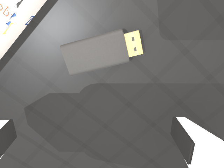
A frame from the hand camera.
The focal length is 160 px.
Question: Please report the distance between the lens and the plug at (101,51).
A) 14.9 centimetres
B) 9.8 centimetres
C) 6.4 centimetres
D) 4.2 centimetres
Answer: B

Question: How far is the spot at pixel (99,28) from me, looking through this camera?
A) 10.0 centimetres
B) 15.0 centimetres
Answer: A

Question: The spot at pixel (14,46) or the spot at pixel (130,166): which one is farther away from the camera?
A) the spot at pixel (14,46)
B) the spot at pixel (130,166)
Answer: B

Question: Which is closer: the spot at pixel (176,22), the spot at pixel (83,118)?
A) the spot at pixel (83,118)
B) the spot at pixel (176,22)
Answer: B

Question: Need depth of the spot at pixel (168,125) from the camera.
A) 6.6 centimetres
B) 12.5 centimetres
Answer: B

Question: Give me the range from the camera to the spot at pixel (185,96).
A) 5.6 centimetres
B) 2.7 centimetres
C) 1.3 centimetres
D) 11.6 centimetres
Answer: D

